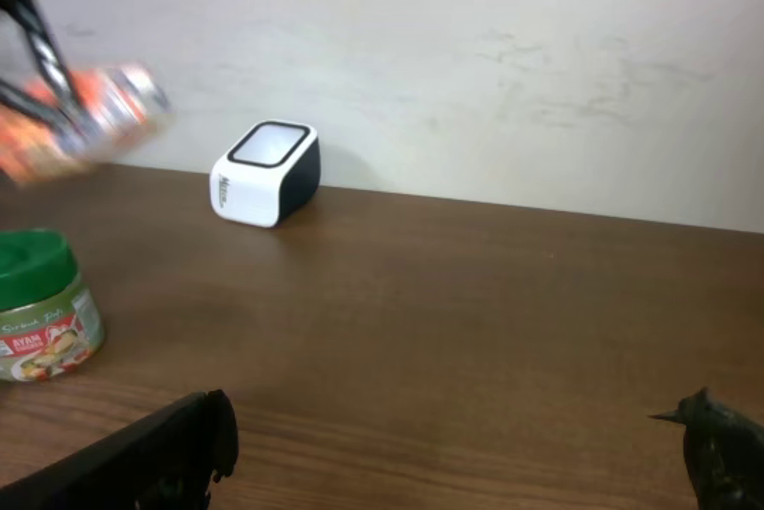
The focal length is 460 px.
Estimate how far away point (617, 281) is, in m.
0.476
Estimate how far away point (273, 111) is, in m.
0.598
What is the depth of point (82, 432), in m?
0.277
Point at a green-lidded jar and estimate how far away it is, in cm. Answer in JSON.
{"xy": [50, 325], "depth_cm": 29.5}
